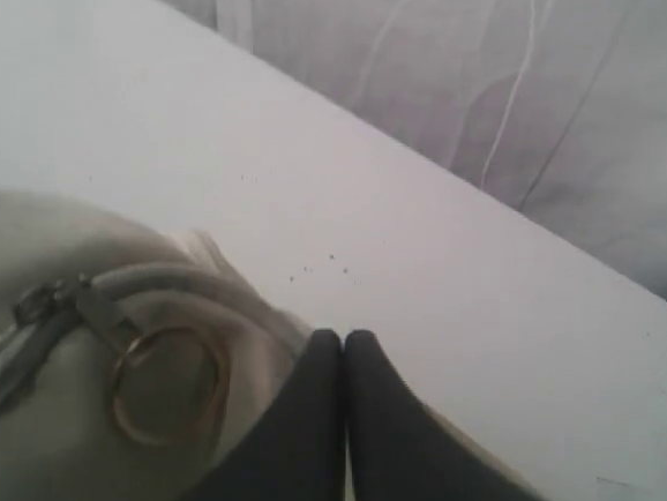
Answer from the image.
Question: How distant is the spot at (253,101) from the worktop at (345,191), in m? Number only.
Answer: 0.138

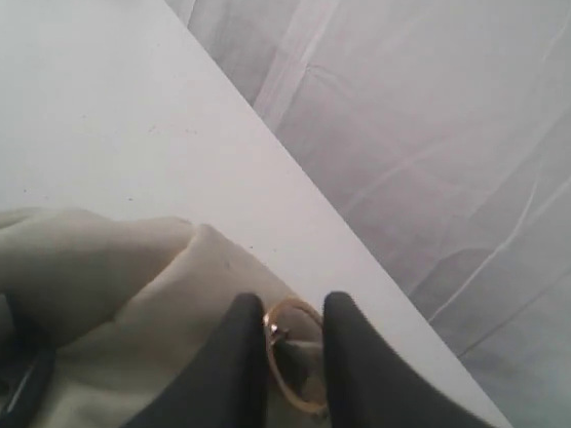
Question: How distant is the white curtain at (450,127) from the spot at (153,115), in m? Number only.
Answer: 0.315

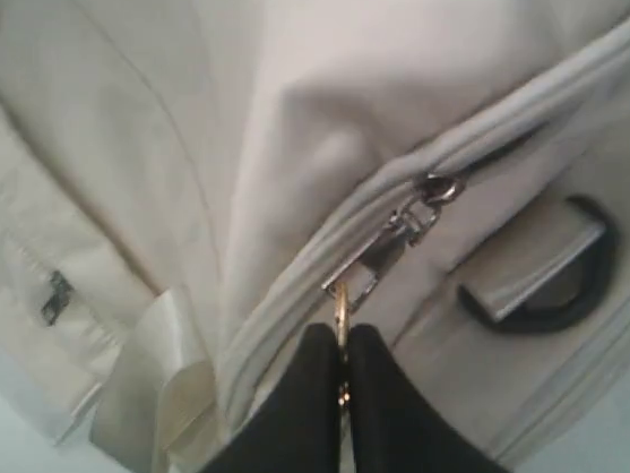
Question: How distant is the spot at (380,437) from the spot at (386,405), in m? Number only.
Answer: 0.009

